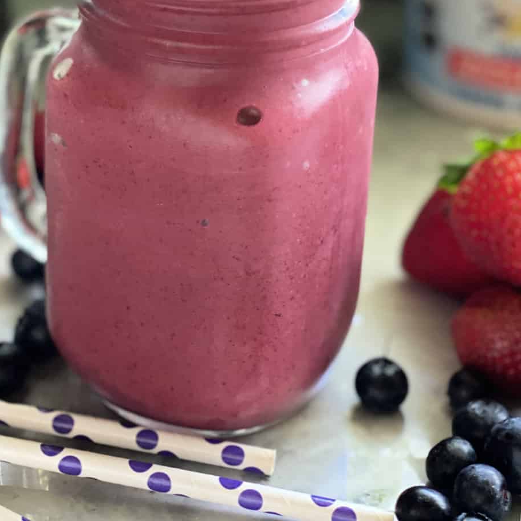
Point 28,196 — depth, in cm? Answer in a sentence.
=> The distance from the camera to point 28,196 is 51.7 cm.
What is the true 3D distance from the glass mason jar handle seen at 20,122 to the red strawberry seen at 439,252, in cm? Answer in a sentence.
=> The distance of the glass mason jar handle seen at 20,122 from the red strawberry seen at 439,252 is about 12.4 cm.
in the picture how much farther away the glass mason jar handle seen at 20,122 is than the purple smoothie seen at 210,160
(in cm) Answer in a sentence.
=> Compared with the purple smoothie seen at 210,160, the glass mason jar handle seen at 20,122 is farther from the lens by 9.2 cm.
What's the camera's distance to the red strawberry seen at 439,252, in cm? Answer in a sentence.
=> In camera coordinates, the red strawberry seen at 439,252 has a depth of 51.9 cm.
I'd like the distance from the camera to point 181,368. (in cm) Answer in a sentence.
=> Relative to the camera, point 181,368 sits at a depth of 44.5 cm.
